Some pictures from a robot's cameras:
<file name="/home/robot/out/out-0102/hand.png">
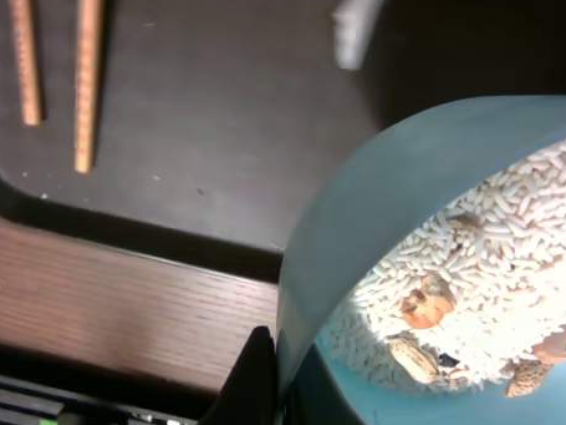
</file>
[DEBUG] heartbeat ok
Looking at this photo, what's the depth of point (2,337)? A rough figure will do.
about 27 cm
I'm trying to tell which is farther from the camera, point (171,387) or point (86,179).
point (171,387)
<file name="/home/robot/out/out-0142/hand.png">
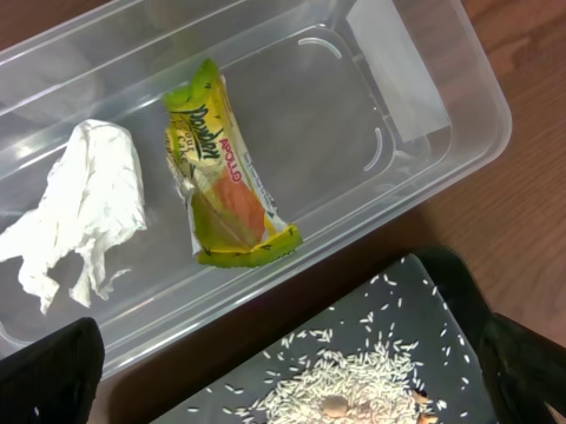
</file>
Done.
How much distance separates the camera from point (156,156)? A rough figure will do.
about 25 cm
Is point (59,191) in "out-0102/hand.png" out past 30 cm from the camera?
no
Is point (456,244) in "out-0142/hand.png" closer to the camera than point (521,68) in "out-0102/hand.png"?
no
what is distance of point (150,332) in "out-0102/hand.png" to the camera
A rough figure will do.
about 26 cm
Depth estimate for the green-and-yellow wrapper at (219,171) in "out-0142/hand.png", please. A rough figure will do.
about 21 cm
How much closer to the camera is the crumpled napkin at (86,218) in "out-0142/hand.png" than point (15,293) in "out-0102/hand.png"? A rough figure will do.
4 cm
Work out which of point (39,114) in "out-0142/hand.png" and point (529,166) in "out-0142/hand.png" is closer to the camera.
point (39,114) in "out-0142/hand.png"
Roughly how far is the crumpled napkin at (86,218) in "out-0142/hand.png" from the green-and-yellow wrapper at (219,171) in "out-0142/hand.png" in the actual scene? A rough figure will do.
about 8 cm
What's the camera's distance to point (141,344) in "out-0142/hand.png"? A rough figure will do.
about 25 cm
